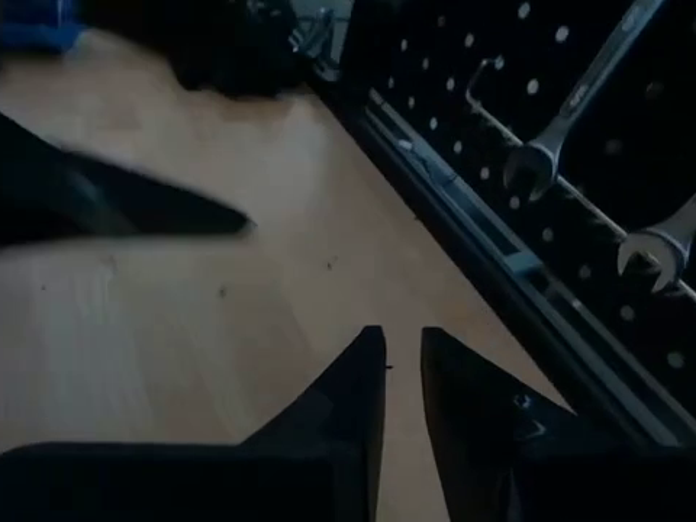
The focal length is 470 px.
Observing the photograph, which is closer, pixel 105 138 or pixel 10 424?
pixel 10 424

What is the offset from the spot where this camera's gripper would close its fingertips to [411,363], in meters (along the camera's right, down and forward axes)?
(0.025, 0.040, 0.164)

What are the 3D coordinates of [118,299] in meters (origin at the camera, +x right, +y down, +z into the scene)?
(-0.129, 0.022, 0.264)

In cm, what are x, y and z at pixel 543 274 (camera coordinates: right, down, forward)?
(12.5, 0.9, 30.0)

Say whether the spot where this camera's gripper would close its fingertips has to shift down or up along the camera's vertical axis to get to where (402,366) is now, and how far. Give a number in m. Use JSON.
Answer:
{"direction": "down", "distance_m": 0.041}

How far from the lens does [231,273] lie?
294mm

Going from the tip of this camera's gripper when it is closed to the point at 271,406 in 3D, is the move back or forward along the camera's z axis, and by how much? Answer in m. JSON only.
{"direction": "forward", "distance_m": 0.129}

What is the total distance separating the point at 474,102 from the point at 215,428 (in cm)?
25.4

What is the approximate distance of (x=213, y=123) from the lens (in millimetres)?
404

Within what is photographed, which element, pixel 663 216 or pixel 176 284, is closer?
pixel 663 216

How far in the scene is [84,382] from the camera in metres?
0.23

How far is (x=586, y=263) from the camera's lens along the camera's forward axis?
0.27 metres

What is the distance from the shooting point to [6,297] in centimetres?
25.0

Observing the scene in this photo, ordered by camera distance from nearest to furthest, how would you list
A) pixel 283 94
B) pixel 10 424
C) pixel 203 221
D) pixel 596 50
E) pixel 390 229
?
pixel 203 221
pixel 10 424
pixel 596 50
pixel 390 229
pixel 283 94

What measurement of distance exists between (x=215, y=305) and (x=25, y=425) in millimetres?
105

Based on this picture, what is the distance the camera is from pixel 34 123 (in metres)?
0.36

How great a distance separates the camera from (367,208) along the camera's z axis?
0.37m

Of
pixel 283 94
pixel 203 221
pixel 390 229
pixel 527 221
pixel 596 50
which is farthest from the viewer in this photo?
pixel 283 94

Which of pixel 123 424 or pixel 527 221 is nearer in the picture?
pixel 123 424

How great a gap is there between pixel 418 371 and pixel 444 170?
166mm

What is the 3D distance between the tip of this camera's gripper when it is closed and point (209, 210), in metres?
0.06

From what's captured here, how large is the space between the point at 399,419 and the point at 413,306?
81 millimetres

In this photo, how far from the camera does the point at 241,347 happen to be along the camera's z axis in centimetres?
25.8

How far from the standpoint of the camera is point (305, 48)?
0.47 m

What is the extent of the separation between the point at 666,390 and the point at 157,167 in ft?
1.17

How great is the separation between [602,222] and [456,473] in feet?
0.73

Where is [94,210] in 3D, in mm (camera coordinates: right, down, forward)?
(-63, -12, 118)
